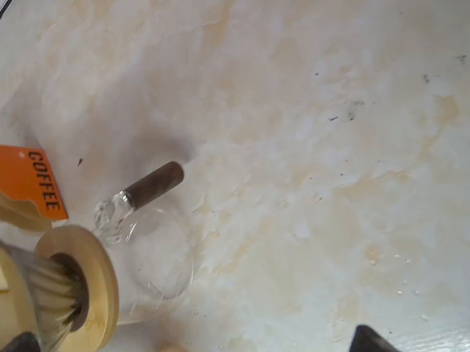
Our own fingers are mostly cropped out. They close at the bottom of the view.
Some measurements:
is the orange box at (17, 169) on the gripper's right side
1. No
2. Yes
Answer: 1.
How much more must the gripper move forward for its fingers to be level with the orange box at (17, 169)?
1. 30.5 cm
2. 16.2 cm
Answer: 1.
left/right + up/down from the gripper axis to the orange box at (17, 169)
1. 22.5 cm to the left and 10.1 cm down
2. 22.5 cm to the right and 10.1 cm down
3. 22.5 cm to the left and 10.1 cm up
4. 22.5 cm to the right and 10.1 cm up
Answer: 1.
